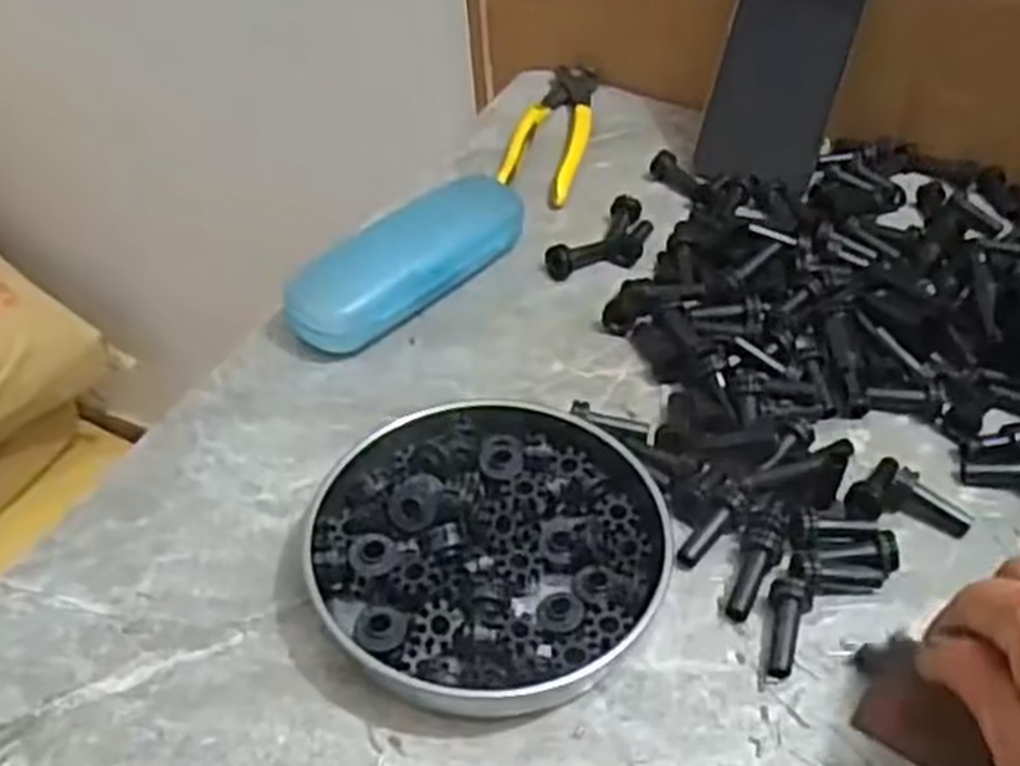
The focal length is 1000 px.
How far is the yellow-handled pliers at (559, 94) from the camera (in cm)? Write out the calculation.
Opposite edges: (598, 76), (548, 202)
True size parallel to the image plane ≈ 8.9 cm
Size in the image = sqrt((598 - 548)^2 + (202 - 76)^2) = 136 px
Depth = focal length * true size / size in the image = 1000 * 8.9 / 136 = 65.4 cm
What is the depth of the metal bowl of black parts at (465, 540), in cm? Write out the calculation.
Opposite edges: (299, 554), (674, 554)
True size parallel to the image plane ≈ 14.9 cm
Size in the image = 674 - 299 = 375 px
Depth = focal length * true size / size in the image = 1000 * 14.9 / 375 = 39.7 cm
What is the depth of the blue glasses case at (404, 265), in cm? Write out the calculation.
Opposite edges: (292, 332), (514, 190)
True size parallel to the image plane ≈ 13.7 cm
Size in the image = sqrt((514 - 292)^2 + (332 - 190)^2) = 264 px
Depth = focal length * true size / size in the image = 1000 * 13.7 / 264 = 51.9 cm
